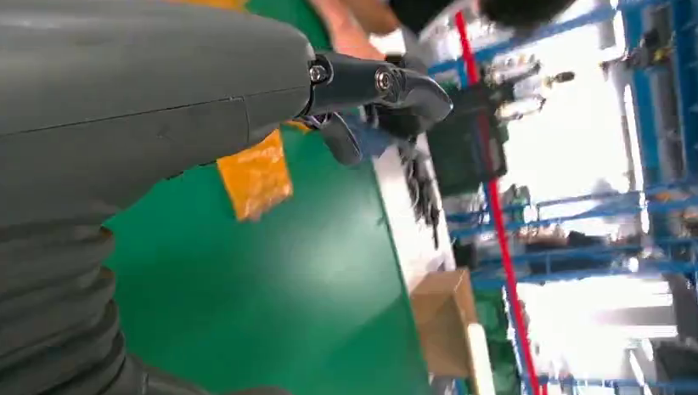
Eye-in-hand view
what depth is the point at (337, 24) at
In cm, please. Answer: About 71.9 centimetres.
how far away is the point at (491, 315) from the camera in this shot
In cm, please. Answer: About 248.9 centimetres.
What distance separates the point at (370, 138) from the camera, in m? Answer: About 0.721 metres.
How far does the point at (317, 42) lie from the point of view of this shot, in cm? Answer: About 70.5 centimetres.
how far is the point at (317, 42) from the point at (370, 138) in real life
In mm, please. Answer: About 211 millimetres.
